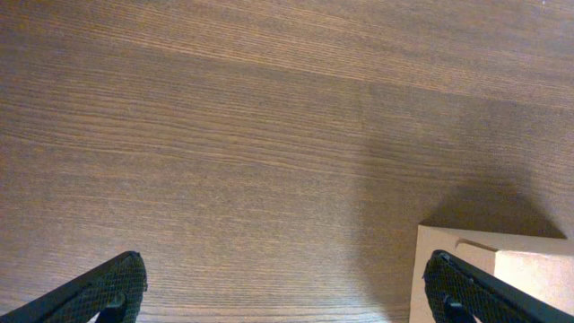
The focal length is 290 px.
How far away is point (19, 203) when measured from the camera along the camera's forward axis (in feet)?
0.870

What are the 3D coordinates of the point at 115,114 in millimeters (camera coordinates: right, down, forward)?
(-167, -47, 280)

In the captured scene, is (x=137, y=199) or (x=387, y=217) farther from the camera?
(x=387, y=217)

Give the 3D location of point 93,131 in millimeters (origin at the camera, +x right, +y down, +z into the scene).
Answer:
(-186, -30, 276)

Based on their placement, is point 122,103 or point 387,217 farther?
point 387,217

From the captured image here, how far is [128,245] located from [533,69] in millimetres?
489

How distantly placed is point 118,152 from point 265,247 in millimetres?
170

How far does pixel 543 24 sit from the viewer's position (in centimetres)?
34.9

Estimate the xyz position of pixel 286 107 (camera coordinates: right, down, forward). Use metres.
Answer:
(-0.002, -0.057, 0.302)

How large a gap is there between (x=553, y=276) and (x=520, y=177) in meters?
0.149

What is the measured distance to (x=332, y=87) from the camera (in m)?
0.310

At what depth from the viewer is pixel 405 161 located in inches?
12.49

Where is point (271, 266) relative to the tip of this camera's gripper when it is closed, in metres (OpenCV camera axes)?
(-0.016, 0.071, 0.198)

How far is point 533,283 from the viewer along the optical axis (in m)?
0.221

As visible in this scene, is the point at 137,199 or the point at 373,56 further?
the point at 373,56

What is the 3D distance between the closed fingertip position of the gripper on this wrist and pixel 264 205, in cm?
20.1

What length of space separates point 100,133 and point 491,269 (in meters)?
0.356

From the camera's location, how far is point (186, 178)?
286 millimetres

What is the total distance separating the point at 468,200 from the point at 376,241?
0.388ft

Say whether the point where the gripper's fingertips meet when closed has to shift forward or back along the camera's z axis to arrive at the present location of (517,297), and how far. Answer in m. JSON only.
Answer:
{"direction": "back", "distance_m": 0.032}

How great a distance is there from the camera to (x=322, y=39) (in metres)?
0.310

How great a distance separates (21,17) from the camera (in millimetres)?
272

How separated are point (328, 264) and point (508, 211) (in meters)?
0.219

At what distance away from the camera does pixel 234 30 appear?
298 millimetres

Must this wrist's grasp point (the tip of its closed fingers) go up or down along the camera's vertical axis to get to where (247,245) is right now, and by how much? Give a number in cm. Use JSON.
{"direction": "down", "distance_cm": 4.9}
